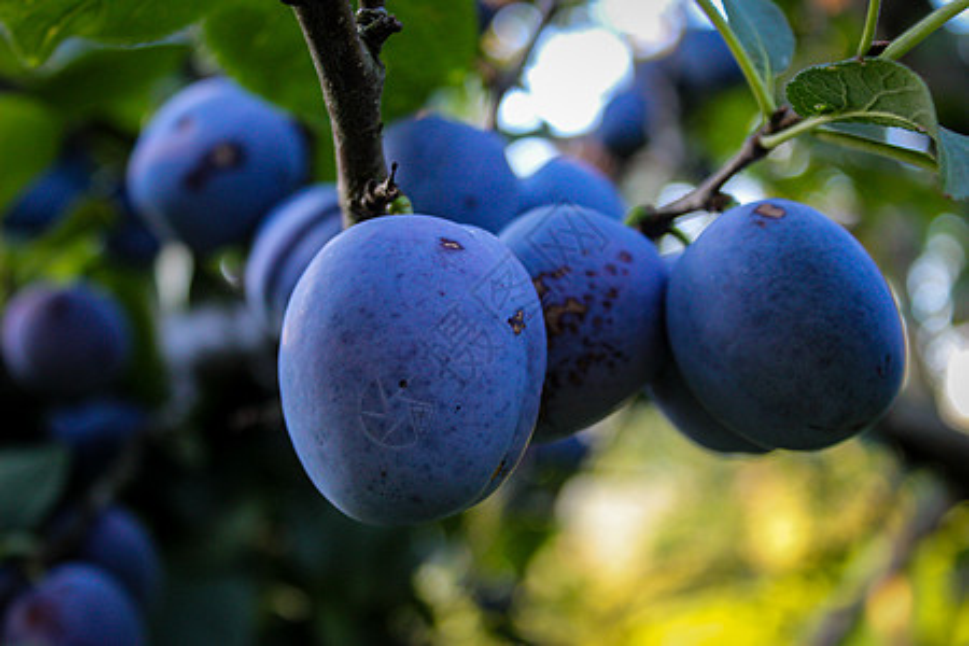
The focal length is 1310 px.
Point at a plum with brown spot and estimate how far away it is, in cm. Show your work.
Position in the image: (784, 328)
Edges: (713, 222), (858, 431)
Apparent size = √((858 − 713)² + (431 − 222)²) = 254 px
Actual size ≈ 4.0 cm
Distance = focal length × actual size ÷ apparent size = 1310 × 4.0 ÷ 254 = 20.6 cm
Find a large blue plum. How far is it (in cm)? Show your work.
Position in the image: (412, 367)
Edges: (390, 524), (431, 216)
Apparent size = √((431 − 390)² + (524 − 216)²) = 311 px
Actual size ≈ 4.2 cm
Distance = focal length × actual size ÷ apparent size = 1310 × 4.2 ÷ 311 = 17.7 cm
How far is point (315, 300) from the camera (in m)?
0.18
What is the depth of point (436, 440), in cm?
17.7
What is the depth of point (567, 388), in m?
0.21
